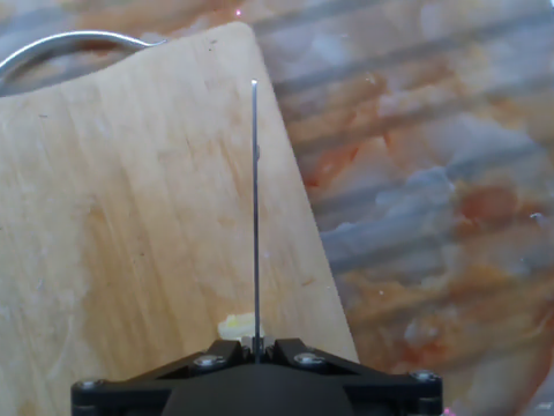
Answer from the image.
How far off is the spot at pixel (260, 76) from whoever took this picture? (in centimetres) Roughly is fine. 31 cm
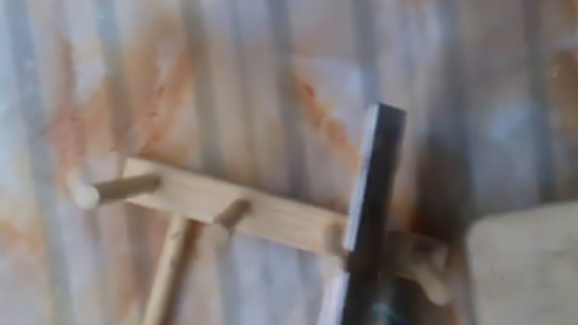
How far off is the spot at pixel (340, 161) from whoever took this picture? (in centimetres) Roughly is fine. 39 cm
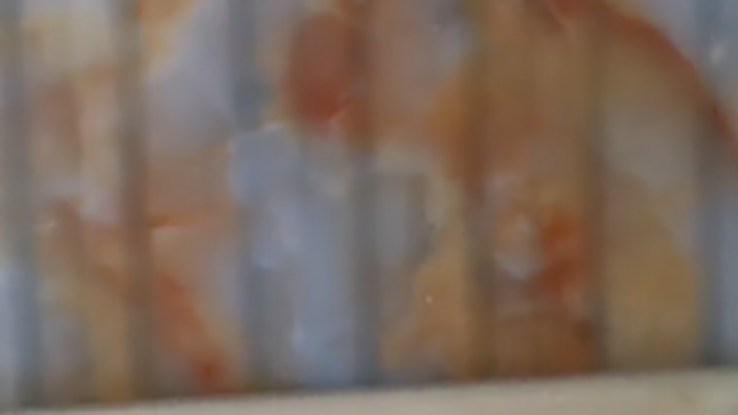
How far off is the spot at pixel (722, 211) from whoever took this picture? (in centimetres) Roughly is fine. 43 cm
